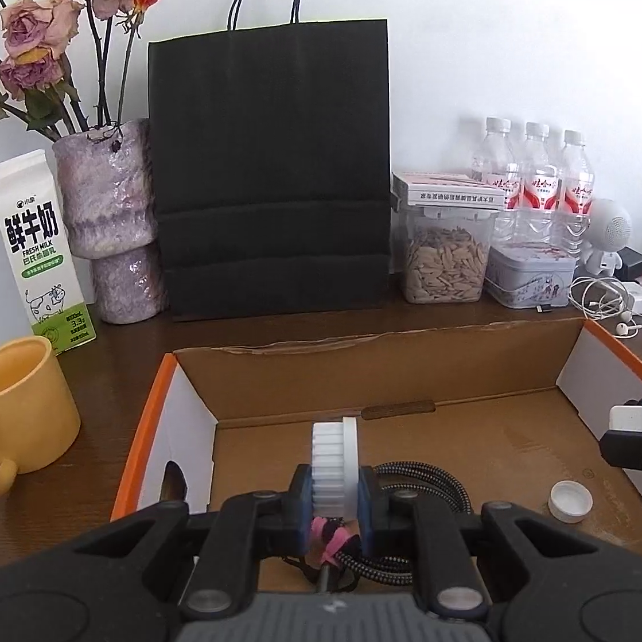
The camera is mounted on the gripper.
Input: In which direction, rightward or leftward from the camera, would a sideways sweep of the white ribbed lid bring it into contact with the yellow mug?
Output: Leftward.
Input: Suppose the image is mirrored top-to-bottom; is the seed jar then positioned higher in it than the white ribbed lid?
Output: No.
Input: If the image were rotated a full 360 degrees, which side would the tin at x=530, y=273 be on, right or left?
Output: Right.
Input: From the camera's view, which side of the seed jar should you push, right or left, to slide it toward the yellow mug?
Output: Right.
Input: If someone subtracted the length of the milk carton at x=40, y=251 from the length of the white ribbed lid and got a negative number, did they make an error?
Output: No.
